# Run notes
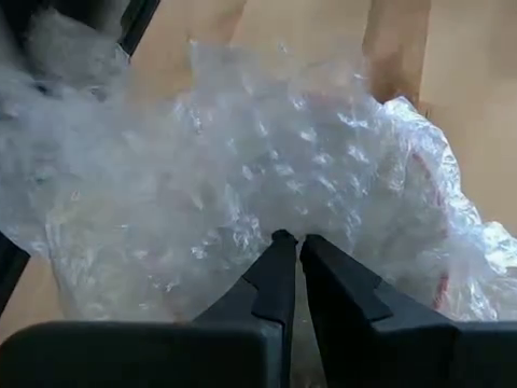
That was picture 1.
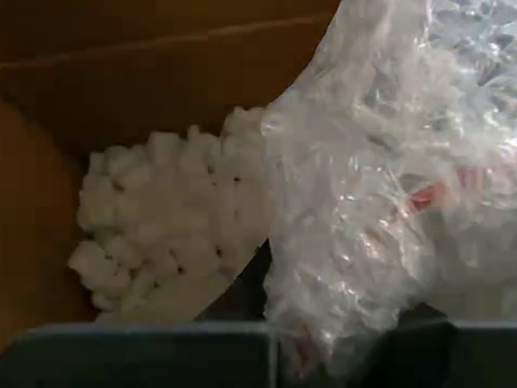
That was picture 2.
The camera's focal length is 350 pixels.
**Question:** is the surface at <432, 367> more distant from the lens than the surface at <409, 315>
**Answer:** Nope.

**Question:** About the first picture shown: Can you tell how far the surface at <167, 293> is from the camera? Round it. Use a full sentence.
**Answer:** The surface at <167, 293> has a depth from the camera of 13 cm.

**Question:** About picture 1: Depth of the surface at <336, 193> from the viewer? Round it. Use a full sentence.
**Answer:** The camera's distance to the surface at <336, 193> comes out to 14 cm.

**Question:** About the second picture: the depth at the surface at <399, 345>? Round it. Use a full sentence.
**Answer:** The range from the camera to the surface at <399, 345> is 5 cm.

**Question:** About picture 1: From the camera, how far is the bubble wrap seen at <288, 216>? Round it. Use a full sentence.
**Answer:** The range from the camera to the bubble wrap seen at <288, 216> is 13 cm.

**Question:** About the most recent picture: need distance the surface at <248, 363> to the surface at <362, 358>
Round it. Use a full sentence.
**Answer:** The real-world distance between the surface at <248, 363> and the surface at <362, 358> is approximately 3 cm.

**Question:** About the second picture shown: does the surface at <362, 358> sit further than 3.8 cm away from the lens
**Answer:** Yep.

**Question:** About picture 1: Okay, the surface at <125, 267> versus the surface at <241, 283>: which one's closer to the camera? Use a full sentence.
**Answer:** Between the surface at <125, 267> and the surface at <241, 283>, the one closer to the camera is the surface at <241, 283>.

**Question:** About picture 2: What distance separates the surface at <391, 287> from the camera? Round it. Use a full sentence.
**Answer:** The distance between the lens and the surface at <391, 287> is 6 cm.

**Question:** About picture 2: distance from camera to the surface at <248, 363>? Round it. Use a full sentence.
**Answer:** The distance from the camera to the surface at <248, 363> is 4 cm.

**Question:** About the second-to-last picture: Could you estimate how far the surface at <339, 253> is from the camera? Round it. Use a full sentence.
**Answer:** The surface at <339, 253> sits 9 cm from the camera.

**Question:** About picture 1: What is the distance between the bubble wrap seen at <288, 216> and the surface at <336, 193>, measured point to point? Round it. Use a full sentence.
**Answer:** The distance separating the bubble wrap seen at <288, 216> and the surface at <336, 193> is roughly 2 cm.

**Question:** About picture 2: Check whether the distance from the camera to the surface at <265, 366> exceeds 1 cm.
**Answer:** Yep.

